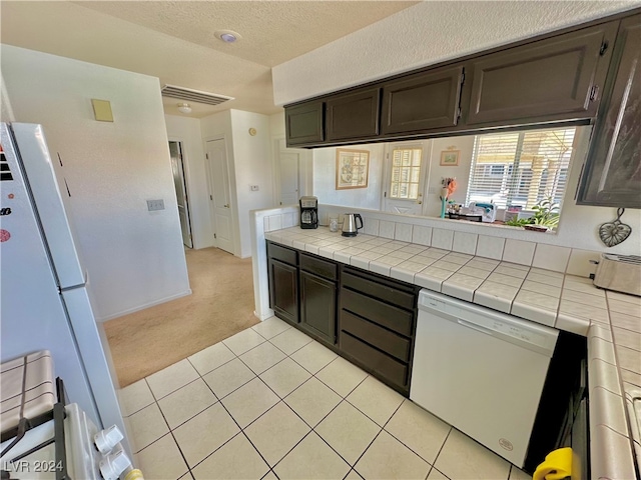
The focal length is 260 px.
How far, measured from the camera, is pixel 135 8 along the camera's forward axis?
1.54 metres

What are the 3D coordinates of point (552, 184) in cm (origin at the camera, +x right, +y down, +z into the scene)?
(316, -76, 357)

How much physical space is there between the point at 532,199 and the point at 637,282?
10.2 feet

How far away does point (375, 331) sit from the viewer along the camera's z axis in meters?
1.81

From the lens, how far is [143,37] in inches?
73.0

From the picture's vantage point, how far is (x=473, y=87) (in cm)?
145

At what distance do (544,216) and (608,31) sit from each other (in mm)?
1030

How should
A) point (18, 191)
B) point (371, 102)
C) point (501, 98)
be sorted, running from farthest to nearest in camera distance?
point (371, 102) → point (501, 98) → point (18, 191)

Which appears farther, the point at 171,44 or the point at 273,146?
the point at 273,146

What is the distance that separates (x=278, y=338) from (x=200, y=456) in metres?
1.06

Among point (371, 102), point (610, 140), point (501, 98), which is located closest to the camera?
point (610, 140)

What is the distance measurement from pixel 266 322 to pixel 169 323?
3.27ft

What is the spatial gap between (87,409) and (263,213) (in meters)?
1.77

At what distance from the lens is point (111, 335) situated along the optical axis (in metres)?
2.48

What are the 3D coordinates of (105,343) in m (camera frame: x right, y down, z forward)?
(-1.04, 0.50, 1.27)

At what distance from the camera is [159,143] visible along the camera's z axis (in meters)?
2.78

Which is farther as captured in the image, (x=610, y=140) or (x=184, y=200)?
(x=184, y=200)

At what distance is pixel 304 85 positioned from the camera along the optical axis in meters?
2.22

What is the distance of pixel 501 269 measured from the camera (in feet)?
5.23

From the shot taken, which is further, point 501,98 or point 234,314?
point 234,314

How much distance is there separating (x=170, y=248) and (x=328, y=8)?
9.10 ft

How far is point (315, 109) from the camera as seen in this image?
88.6 inches

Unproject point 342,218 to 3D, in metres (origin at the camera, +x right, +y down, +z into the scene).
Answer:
(0.21, -0.21, 2.58)
